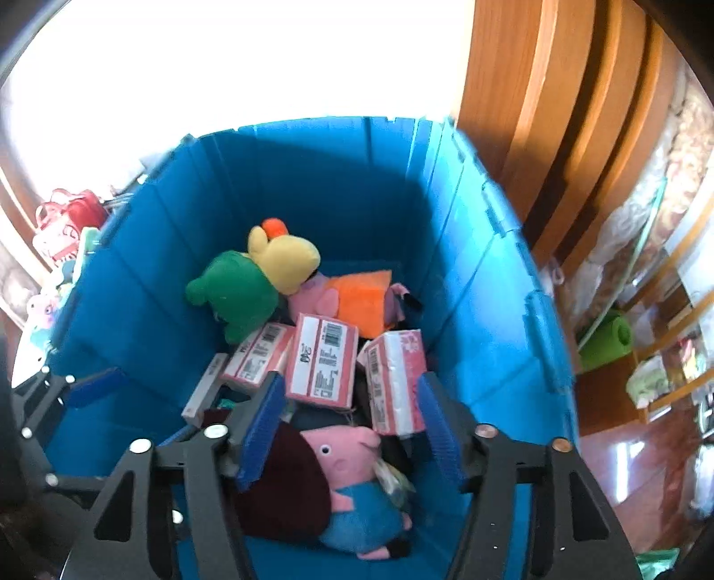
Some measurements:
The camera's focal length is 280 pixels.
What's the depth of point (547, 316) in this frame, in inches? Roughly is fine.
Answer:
About 6 in.
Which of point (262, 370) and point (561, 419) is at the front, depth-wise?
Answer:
Point (561, 419).
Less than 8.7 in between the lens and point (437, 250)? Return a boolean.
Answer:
False
